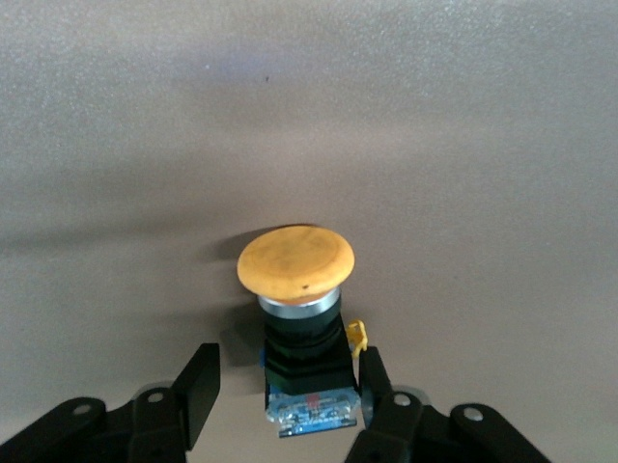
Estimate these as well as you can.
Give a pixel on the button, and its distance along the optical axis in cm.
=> column 299, row 318, 12cm
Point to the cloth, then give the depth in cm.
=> no cloth in this image
